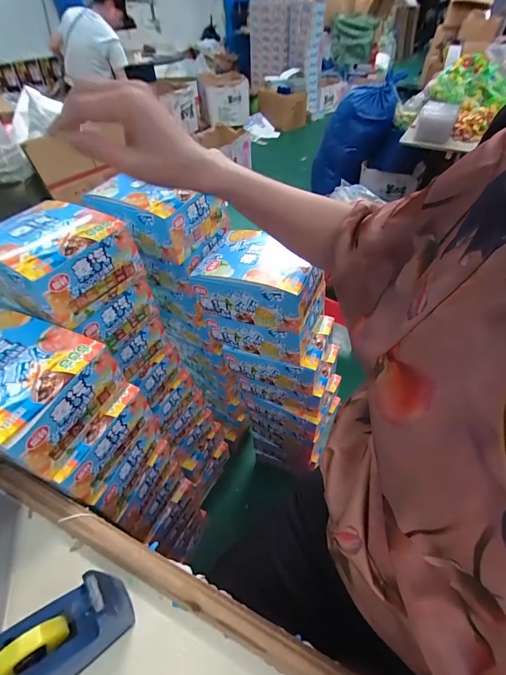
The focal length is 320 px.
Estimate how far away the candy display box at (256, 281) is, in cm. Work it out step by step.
Opposite edges: (194, 269), (305, 321)
True span ≈ 22.2 cm
Span in pixels = √((305 − 194)² + (321 − 269)²) = 123 px
Distance from the camera = focal length × true span ÷ span in pixels = 320 × 22.2 ÷ 123 = 57.8 cm
